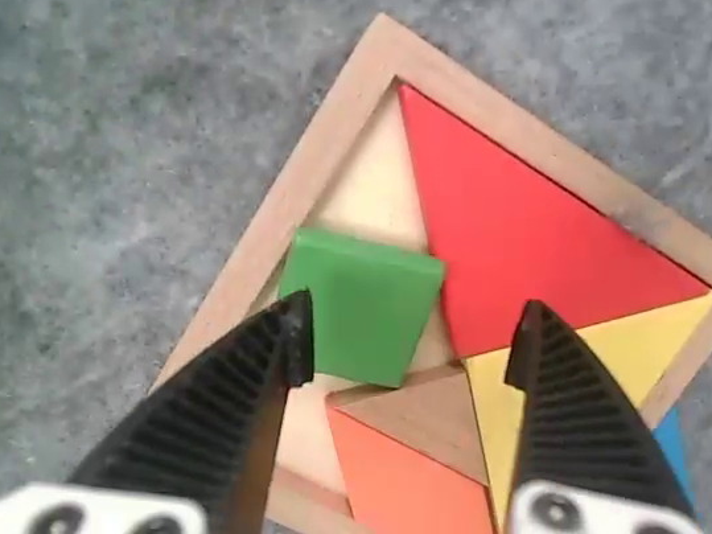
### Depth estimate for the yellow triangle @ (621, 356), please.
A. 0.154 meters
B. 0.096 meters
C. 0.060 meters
A. 0.154 meters

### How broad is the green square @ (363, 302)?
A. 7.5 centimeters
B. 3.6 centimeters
B. 3.6 centimeters

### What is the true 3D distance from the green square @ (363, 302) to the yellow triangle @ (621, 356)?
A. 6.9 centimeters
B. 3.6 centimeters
A. 6.9 centimeters

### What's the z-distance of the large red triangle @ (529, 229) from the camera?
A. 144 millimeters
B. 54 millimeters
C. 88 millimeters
A. 144 millimeters

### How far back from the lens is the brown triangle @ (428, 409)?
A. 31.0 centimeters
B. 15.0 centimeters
B. 15.0 centimeters

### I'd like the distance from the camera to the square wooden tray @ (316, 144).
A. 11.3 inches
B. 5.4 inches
B. 5.4 inches

